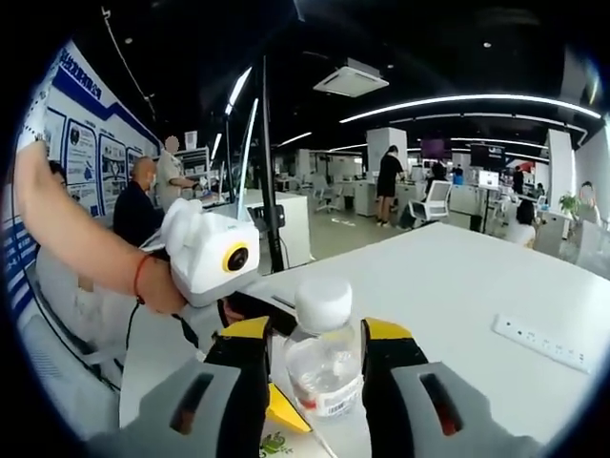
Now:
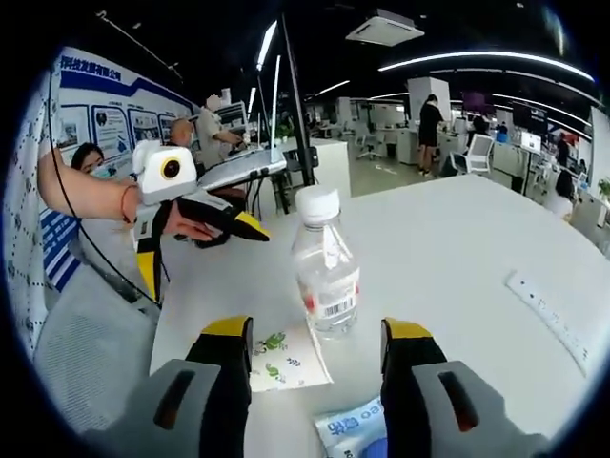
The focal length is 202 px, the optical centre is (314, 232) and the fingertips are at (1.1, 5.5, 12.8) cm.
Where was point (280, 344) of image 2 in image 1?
[281, 448]
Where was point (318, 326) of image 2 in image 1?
[318, 418]
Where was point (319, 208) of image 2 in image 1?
[327, 316]
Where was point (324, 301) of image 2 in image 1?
[329, 404]
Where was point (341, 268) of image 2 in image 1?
[346, 375]
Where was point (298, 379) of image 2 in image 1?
out of view
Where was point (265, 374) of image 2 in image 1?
out of view
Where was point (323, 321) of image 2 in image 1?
[325, 416]
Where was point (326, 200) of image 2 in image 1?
[337, 306]
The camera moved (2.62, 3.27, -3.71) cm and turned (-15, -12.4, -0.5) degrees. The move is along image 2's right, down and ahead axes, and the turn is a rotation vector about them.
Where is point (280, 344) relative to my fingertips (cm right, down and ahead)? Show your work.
Match in image 1: (281, 448)
Lens distortion: too large to triangulate
Depth ~ 15.9 cm
Right of the camera ~ -3.1 cm
Down from the camera ~ 10.2 cm
Offset = (right, down, depth) - fingertips = (-3.1, 10.2, 15.9) - (1.1, 5.5, 12.8) = (-4.2, 4.7, 3.1) cm
Would the fingertips close on that exact spot? no
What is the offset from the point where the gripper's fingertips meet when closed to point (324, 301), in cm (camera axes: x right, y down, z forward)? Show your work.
Match in image 1: (329, 404)
Lens distortion: large, but it has little effect on this depth
Corrected for the turn = (329, 404) rotated by (15, 12.4, 0.5) degrees = (367, 332)
Disparity in x = 367 - 324 = 43 px
Pixels from centre = 367 - 314 = 53 px
Depth = (focal length * move right - pixels from centre * move ahead) / disparity = (202 * 2.62 - 53 * (-3.71)) / 43 = (529.24 - (-196.63)) / 43 = 725.87 / 43 = 16.9 cm
Right of the camera ~ 0.8 cm
Down from the camera ~ 6.1 cm
Offset = (right, down, depth) - fingertips = (0.8, 6.1, 16.9) - (1.1, 5.5, 12.8) = (-0.3, 0.6, 4.1) cm
Would the fingertips close on that exact spot? no
